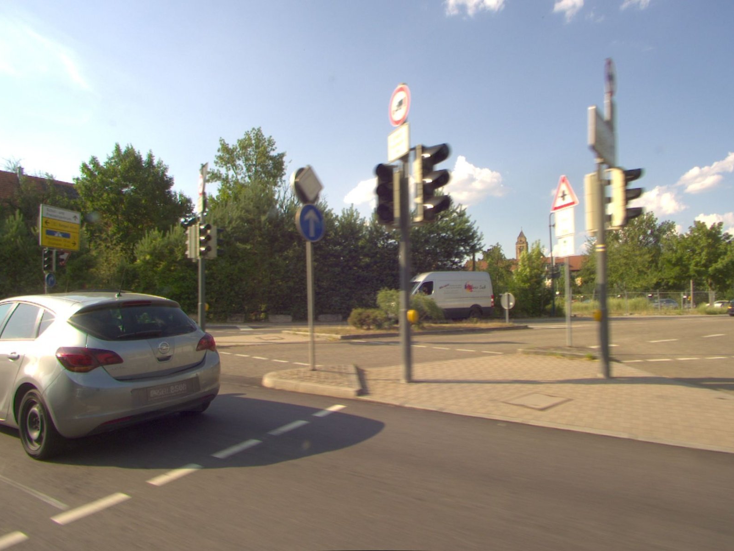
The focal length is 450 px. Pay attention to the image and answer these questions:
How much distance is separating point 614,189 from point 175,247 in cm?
2170

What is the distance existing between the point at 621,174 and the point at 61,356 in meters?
7.74

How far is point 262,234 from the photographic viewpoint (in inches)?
934

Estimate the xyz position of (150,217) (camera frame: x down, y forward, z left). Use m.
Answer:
(-5.19, 42.33, 20.15)

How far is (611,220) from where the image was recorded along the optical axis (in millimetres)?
7532

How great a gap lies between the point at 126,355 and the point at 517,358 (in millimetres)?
7726

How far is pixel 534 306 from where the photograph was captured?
29.7 m

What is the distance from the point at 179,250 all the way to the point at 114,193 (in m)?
18.9

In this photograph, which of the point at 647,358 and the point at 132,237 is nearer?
the point at 647,358

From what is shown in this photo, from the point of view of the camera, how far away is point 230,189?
151 feet

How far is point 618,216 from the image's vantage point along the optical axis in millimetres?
7183

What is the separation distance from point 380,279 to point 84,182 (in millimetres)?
27433

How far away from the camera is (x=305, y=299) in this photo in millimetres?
24322

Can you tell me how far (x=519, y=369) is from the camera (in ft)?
26.8

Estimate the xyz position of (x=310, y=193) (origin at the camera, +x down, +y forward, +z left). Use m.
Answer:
(-1.28, 7.38, 0.91)

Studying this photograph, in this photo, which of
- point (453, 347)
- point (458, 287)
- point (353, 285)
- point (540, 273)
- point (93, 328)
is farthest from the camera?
point (540, 273)

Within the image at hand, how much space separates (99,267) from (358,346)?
18772 millimetres

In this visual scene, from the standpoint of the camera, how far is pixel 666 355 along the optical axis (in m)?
9.97

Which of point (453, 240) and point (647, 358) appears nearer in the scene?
point (647, 358)

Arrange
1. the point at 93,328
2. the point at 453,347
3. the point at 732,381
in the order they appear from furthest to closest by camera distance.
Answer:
the point at 453,347, the point at 732,381, the point at 93,328

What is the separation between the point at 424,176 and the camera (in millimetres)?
6784

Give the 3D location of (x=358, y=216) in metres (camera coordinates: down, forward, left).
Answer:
(-3.21, 25.52, 0.47)

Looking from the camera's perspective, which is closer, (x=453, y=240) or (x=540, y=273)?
(x=453, y=240)
